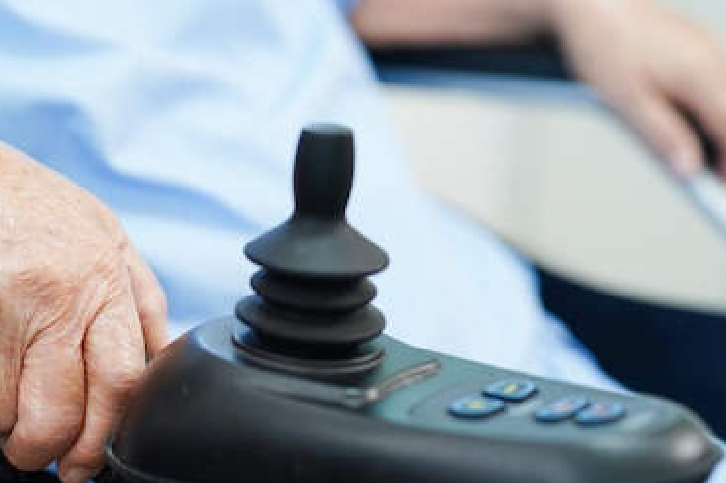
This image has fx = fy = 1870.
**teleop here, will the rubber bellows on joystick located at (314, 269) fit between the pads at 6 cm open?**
yes

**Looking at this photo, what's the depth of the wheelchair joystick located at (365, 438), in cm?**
around 51 cm

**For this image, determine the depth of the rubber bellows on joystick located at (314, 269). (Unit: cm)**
around 53 cm

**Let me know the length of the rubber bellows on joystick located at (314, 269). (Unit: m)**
around 0.07 m

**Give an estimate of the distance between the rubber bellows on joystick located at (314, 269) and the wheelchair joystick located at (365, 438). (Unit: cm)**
around 5 cm

